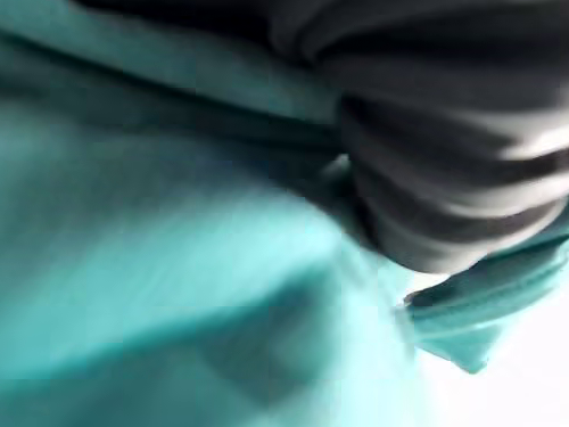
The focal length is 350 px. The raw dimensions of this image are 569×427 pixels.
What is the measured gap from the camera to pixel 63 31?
0.264 feet

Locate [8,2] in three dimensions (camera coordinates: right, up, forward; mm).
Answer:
(-58, 44, 76)

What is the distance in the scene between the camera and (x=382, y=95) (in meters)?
0.064

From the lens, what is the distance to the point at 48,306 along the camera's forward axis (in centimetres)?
6.6

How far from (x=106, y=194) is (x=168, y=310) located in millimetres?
28

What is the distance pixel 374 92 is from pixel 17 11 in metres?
0.077

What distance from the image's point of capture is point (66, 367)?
0.066 m

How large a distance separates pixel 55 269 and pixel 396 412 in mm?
77

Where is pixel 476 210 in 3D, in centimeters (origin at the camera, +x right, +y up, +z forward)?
(3.9, 0.1, 7.4)

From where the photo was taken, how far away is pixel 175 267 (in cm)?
7.2

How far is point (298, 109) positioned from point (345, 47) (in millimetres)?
20

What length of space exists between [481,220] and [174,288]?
67mm

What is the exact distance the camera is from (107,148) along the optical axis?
3.07 inches

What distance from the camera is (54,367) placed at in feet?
0.216

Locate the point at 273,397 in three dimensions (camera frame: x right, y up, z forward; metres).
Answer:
(-0.002, -0.038, 0.071)

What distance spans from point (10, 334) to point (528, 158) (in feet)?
0.327

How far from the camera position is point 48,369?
6.6 centimetres

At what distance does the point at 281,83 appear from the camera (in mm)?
80
